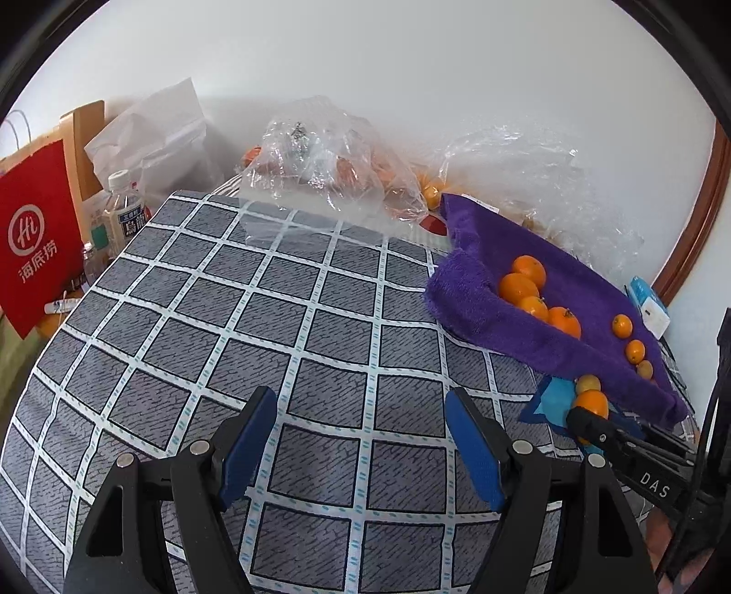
Say which is nearer to the lens: the point at [592, 259] or the point at [141, 314]. Use a full sentence.
Answer: Of the two, the point at [592, 259] and the point at [141, 314], the one nearest the camera is the point at [141, 314].
How far is the point at [402, 268] from where the picture was taken? A rough figure will do. Use a full sentence.
Answer: The distance between the lens and the point at [402, 268] is 225 mm.
Need to know if the point at [418, 177] is further from the camera than the point at [426, 384].
Answer: Yes
Compute the depth of the point at [378, 551] in camera coordinates. A rough figure will do. Use a full sentence.
Answer: The z-distance from the camera to the point at [378, 551] is 87 mm.
